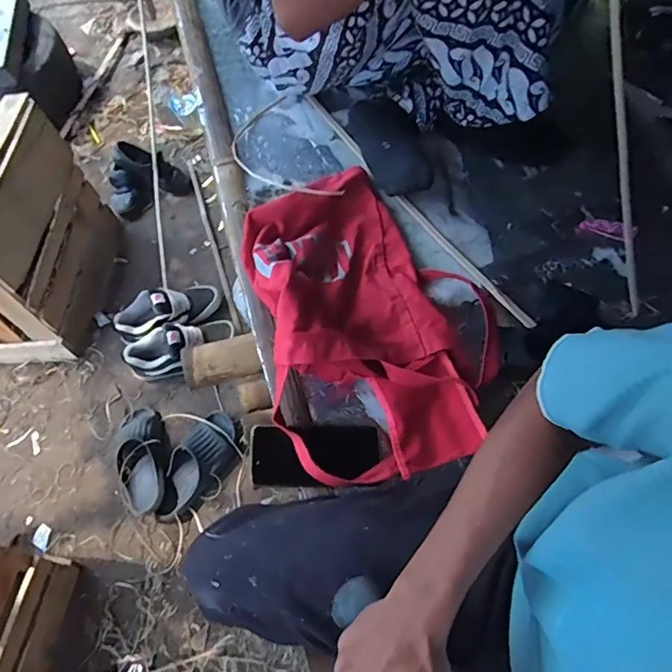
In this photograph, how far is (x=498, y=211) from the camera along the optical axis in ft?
2.752

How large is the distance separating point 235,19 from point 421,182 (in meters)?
0.379

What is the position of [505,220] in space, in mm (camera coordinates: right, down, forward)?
(280, -191, 831)

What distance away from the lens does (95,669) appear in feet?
3.294

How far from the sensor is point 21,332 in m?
1.279

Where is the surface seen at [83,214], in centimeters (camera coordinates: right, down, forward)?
(-71.3, -34.4, 142.0)

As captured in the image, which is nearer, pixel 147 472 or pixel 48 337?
pixel 147 472

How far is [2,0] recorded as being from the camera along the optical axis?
5.546 feet

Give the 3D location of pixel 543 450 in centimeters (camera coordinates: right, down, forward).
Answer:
(15.7, 8.6, 38.0)

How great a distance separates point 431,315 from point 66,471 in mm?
979

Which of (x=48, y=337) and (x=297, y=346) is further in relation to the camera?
(x=48, y=337)

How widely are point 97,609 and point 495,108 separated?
1.220 m

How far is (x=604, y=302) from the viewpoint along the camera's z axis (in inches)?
30.45

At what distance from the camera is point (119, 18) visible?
202.8 centimetres

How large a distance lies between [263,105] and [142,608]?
1.029 m

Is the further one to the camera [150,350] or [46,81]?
[46,81]

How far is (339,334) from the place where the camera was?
653mm

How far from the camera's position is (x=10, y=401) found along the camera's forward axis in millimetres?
1310

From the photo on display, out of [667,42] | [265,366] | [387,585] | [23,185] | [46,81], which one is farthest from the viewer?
[46,81]

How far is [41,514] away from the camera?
1158 millimetres

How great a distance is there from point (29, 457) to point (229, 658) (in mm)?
681

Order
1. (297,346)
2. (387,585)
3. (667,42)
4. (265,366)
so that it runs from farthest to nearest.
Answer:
(667,42), (265,366), (297,346), (387,585)

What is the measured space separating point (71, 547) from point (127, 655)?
0.256m
